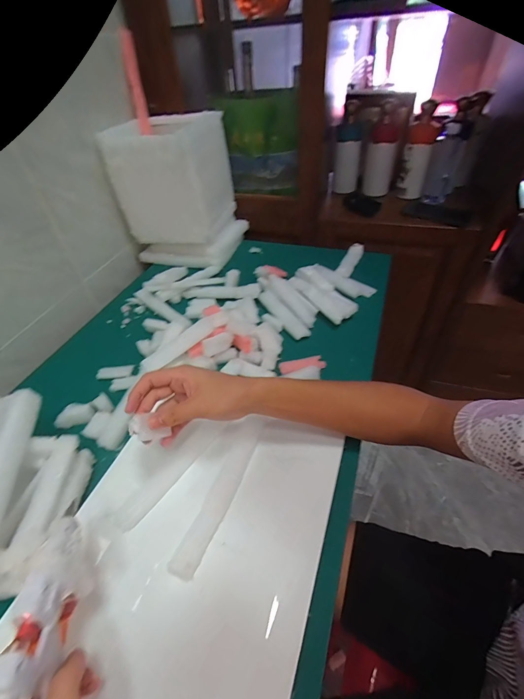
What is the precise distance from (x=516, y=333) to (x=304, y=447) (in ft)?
2.627

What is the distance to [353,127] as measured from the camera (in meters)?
0.868

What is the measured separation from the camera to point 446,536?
38.57 inches

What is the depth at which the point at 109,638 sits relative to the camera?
321mm

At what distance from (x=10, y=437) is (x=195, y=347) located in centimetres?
29.0

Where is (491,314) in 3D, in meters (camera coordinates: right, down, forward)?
(0.629, -0.096, 0.896)

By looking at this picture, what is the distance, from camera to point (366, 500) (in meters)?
1.080

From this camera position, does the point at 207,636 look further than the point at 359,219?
No

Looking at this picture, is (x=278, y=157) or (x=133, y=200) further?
(x=278, y=157)

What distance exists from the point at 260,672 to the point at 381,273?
2.309ft

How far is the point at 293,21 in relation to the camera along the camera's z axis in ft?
2.384

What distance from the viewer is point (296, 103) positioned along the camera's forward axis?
74.9 cm

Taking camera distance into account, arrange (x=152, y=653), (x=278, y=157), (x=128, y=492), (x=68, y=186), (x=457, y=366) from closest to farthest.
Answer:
(x=152, y=653), (x=128, y=492), (x=68, y=186), (x=278, y=157), (x=457, y=366)

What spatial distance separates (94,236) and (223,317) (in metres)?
0.376

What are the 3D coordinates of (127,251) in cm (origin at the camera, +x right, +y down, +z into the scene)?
(-33.6, -24.5, 82.0)

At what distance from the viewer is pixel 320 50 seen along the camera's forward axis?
627 millimetres

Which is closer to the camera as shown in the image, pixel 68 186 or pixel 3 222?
pixel 3 222

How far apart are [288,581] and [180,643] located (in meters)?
0.120

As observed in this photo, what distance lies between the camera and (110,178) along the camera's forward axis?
0.721 meters

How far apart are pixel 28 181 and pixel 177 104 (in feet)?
1.367

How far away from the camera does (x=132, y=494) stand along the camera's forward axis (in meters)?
0.423

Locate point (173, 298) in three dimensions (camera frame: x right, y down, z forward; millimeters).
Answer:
(-198, -113, 730)

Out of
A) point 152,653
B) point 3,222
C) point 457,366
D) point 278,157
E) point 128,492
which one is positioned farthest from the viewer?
point 457,366
